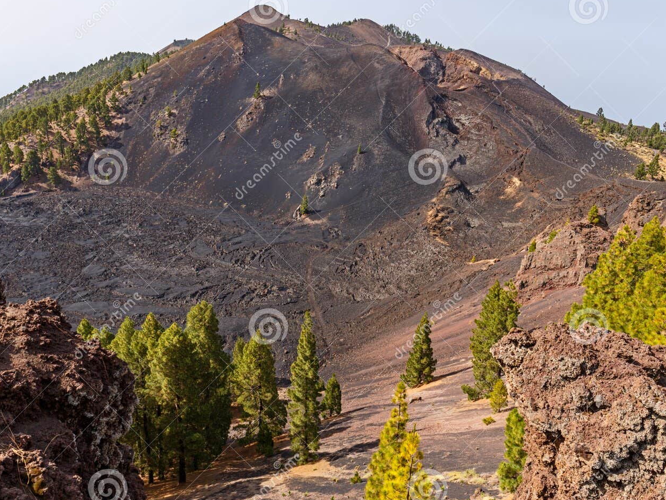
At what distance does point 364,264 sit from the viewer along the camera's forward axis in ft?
245

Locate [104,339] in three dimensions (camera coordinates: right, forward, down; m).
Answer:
(-17.07, 39.39, 6.71)

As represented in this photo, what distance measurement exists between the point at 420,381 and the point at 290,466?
57.4ft

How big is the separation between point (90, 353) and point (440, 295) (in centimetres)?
5833

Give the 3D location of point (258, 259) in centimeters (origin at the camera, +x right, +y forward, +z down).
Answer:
(-1048, 7402, 144)

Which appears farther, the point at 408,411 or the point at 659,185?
the point at 659,185

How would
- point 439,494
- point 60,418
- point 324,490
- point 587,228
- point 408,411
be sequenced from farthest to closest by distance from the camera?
point 587,228
point 408,411
point 324,490
point 439,494
point 60,418

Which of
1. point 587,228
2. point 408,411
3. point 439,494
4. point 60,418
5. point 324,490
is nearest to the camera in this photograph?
point 60,418

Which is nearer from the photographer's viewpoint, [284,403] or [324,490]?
[324,490]

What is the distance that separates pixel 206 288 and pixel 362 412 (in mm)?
32581

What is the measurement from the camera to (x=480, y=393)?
36.5 m

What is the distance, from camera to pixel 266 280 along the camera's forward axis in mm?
69671

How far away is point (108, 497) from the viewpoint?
10096mm

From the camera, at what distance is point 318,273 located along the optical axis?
7286 cm

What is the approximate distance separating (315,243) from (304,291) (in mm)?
11625

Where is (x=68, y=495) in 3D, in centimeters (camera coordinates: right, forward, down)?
(-444, 881, 413)

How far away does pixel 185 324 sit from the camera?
57905 mm

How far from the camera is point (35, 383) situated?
33.3ft

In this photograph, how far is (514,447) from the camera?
18586mm

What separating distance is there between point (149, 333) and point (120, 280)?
32.1 metres

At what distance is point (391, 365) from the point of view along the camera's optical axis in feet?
175

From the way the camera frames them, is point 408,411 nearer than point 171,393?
No

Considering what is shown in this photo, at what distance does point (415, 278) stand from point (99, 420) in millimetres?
63701
